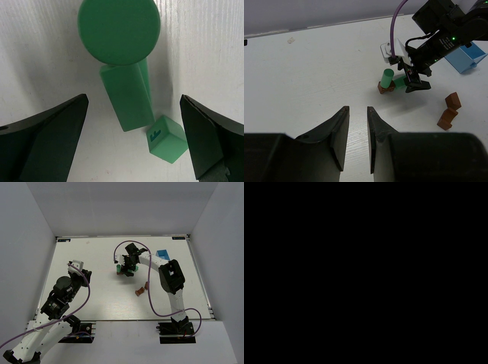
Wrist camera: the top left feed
**Question:** How much jaw opening does the small green cube at pixel x=167, y=139 require?
Options: 144 millimeters | 76 millimeters | 40 millimeters
**Answer:** 40 millimeters

**Question:** Estimate, in the real 3D scene, the distance from the small green cube at pixel x=167, y=139 to the long green block at pixel x=128, y=96.
Options: 34 millimeters | 100 millimeters | 20 millimeters | 58 millimeters
**Answer:** 58 millimeters

